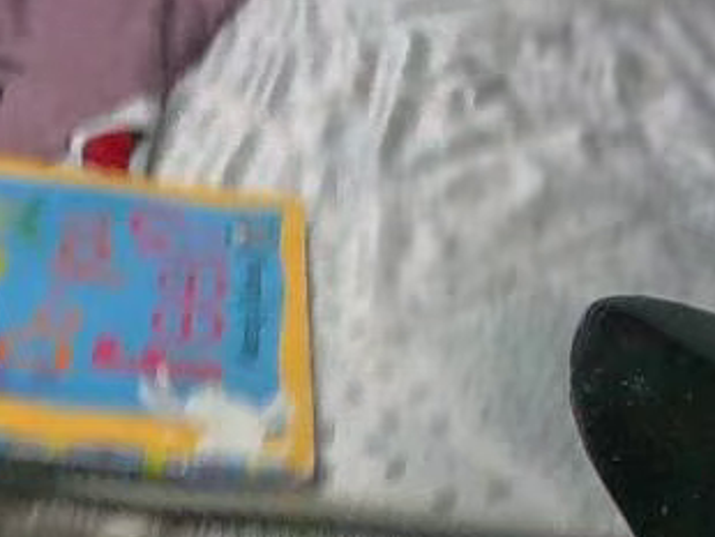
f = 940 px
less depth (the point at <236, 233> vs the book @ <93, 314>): the book @ <93, 314>
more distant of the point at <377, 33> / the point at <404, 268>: the point at <377, 33>
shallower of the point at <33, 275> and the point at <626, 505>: the point at <626, 505>
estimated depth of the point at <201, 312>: 0.34 m
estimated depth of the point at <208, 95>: 0.54 m
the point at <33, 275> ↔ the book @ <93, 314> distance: 0.03 m
